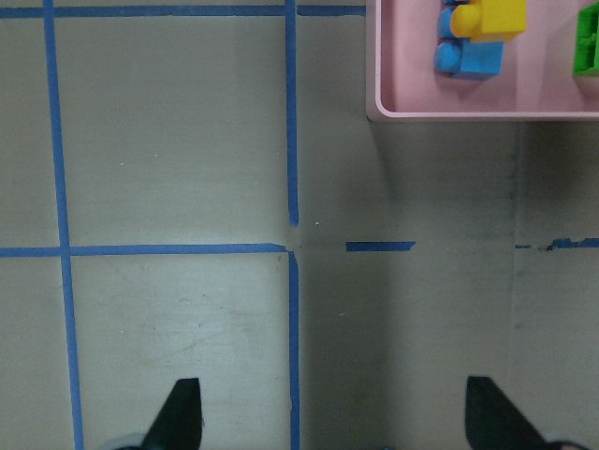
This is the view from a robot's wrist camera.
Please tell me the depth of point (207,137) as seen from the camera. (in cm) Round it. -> Roughly 45cm
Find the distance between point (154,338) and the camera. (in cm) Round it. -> Roughly 47cm
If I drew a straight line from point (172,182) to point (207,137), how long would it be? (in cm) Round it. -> Roughly 6cm
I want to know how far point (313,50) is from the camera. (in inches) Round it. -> Roughly 17in
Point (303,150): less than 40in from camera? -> Yes
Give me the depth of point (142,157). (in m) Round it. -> Roughly 0.45m
